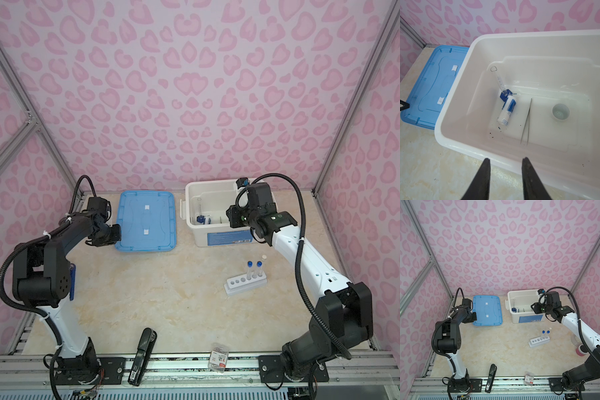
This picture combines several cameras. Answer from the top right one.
How far must the end effector travel sideways and vertically to aim directly at the white bin near (x=571, y=48)? Give it in centimeters. -> right: 13.5, up: 7.3
How much distance separates the camera from the white bin near (x=571, y=48)? Give it in centimeters. -> 22.2
